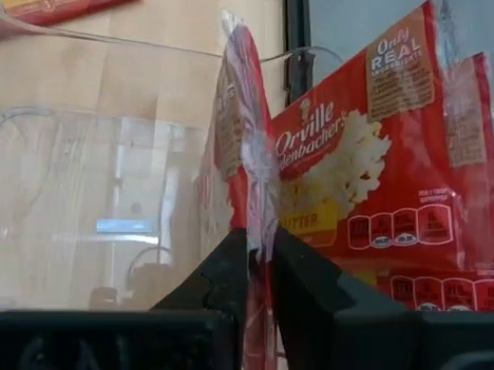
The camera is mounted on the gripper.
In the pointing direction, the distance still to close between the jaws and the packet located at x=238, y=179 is 0.007 meters.
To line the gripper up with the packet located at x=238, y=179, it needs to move 0.005 meters left.
